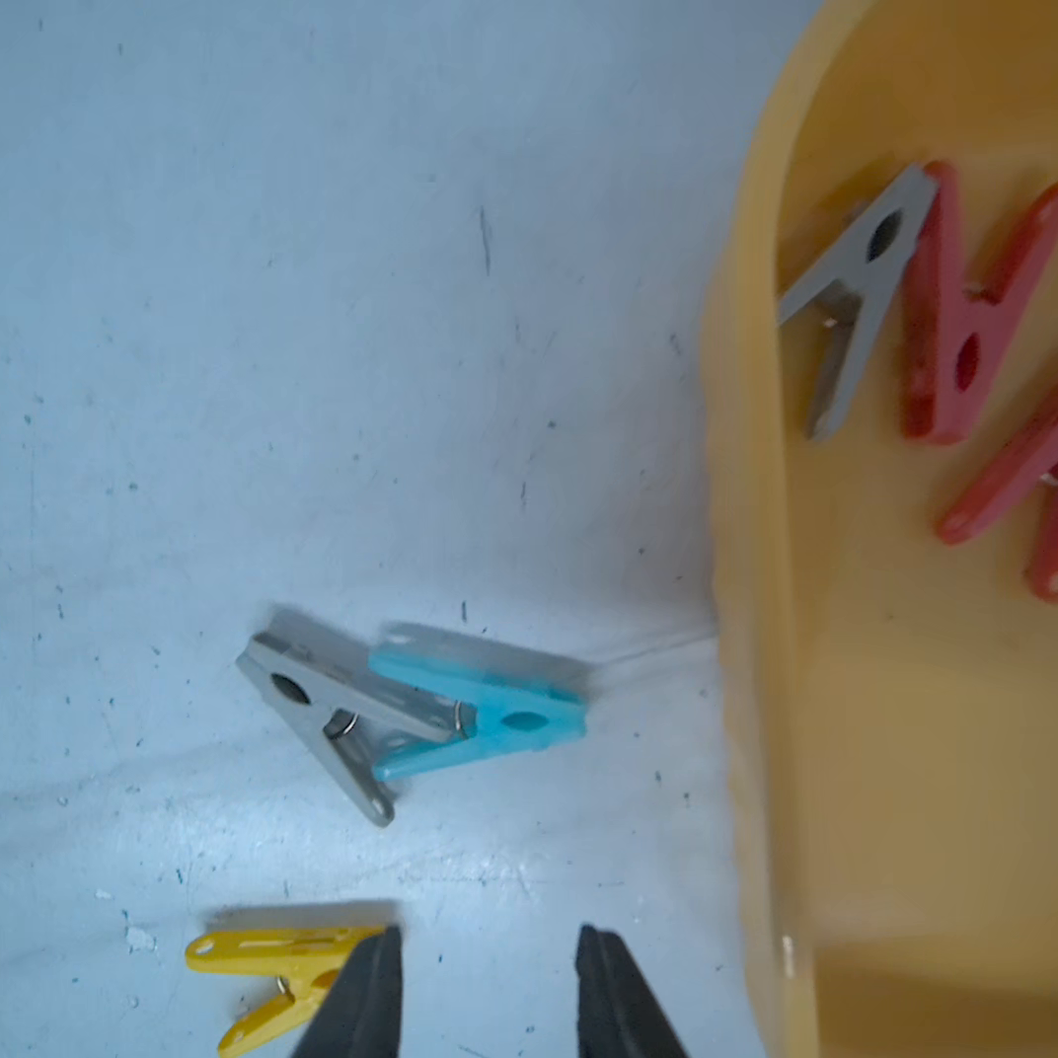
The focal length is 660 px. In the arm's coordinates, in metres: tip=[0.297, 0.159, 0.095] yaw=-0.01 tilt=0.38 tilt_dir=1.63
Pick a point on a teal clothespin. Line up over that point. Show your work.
Teal clothespin: at (530, 717)
Spot straight below the gripper: (506, 765)
Offset right in the image ≈ 0.006 m
Offset up in the image ≈ 0.013 m
Image right, in the arm's axes = (cos(yaw), sin(yaw)) = (cos(-0.01), sin(-0.01)) = (1.000, -0.010)
Image up, in the arm's axes = (-sin(yaw), cos(yaw)) = (0.010, 1.000)
Move = offset right × image right + offset up × image up = 0.006 × (1.000, -0.010) + 0.013 × (0.010, 1.000) = (0.006, 0.013) m
Goal = tip + move = (0.297, 0.159) + (0.006, 0.013) = (0.303, 0.172) m
Length of the move = √(0.006² + 0.013²) = 0.014 m
Lined up before the move (within 0.02 m)? 0.014 < 0.02, so yes
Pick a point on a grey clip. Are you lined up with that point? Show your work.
Grey clip: at (853, 281)
Spot straight below the gripper: (506, 765)
Offset right in the image ≈ 0.078 m
Offset up in the image ≈ 0.112 m
Image right, in the arm's axes = (cos(yaw), sin(yaw)) = (cos(-0.01), sin(-0.01)) = (1.000, -0.010)
Image up, in the arm's axes = (-sin(yaw), cos(yaw)) = (0.010, 1.000)
Move = offset right × image right + offset up × image up = 0.078 × (1.000, -0.010) + 0.112 × (0.010, 1.000) = (0.079, 0.111) m
Goal = tip + move = (0.297, 0.159) + (0.079, 0.111) = (0.376, 0.270) m
Length of the move = √(0.079² + 0.111²) = 0.136 m
Lined up (within 0.02 m)? 0.136 ≥ 0.02, so no
